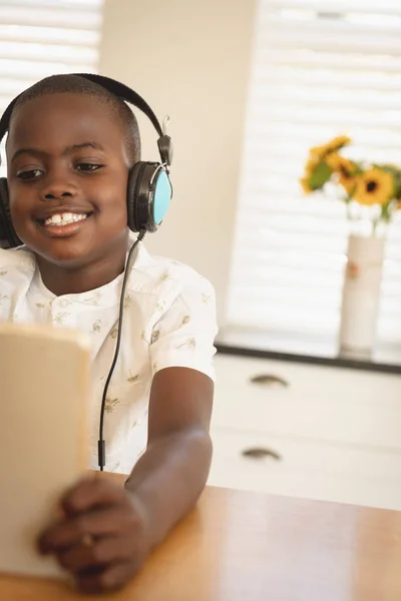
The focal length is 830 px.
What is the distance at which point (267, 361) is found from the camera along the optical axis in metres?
2.25

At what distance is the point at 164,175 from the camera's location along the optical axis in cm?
120

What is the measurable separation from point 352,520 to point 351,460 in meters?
1.56

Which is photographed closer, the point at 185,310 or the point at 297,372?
the point at 185,310

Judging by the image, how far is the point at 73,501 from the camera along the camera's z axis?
505mm

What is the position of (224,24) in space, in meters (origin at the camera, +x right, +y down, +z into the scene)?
(0.07, -0.83, 2.49)

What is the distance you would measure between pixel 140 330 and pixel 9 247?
0.26 m

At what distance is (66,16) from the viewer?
2682 mm

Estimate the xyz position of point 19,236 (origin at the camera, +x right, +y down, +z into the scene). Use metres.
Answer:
(-0.25, -0.09, 1.13)

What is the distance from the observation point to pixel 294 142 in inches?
103

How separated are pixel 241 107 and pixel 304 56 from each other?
0.28 m

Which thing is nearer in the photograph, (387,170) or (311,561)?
(311,561)

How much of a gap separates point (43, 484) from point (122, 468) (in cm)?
62

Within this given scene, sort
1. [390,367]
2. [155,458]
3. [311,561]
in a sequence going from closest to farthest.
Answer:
[311,561], [155,458], [390,367]

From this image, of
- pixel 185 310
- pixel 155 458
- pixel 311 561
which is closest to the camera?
pixel 311 561

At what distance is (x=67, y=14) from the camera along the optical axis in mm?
2680

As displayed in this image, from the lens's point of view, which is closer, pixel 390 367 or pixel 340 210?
pixel 390 367

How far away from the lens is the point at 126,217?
3.80ft

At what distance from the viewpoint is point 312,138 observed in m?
2.61

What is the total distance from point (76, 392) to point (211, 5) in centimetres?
222

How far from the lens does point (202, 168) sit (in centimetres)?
255

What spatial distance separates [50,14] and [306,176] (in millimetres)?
1060

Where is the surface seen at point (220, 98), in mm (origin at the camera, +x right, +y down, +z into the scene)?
(59, -612, 2516)
